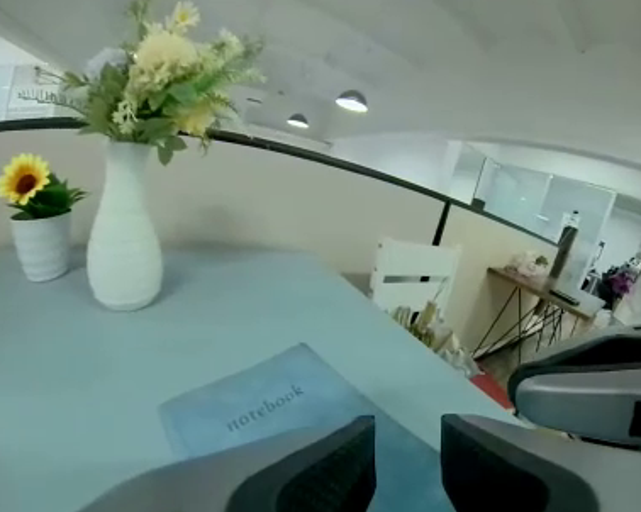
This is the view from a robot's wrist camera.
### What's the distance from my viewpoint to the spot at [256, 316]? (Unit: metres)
0.360 metres

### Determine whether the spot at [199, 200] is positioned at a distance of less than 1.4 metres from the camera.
yes

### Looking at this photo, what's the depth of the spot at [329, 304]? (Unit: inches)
17.1 inches

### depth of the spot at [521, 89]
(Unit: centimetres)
239.8 centimetres

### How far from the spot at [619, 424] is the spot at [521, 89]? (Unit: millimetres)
4046 millimetres

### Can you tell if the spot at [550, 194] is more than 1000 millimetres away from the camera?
yes

